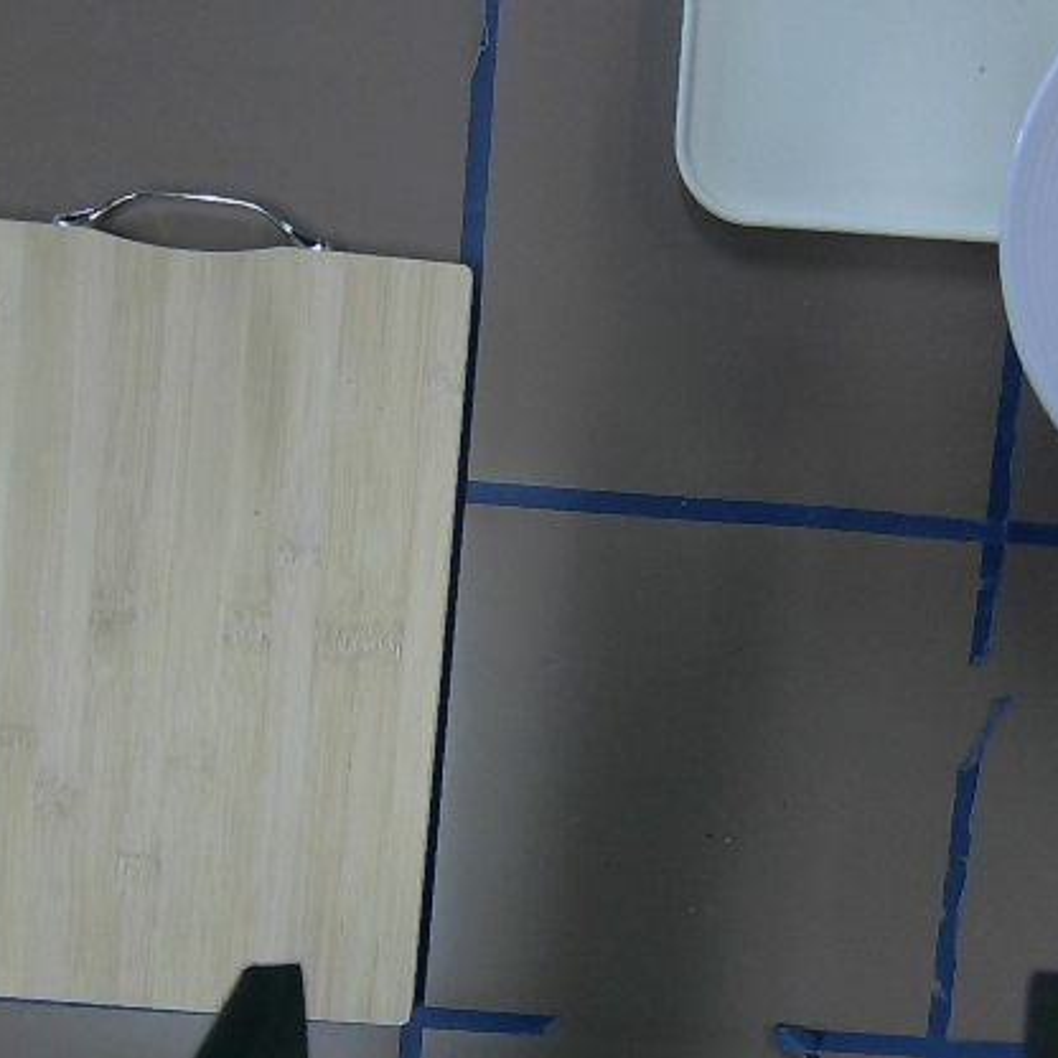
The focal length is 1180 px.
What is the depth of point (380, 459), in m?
0.503
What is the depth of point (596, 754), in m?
0.527
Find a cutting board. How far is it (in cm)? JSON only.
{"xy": [174, 464], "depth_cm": 50.1}
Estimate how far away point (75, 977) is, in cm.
51.8
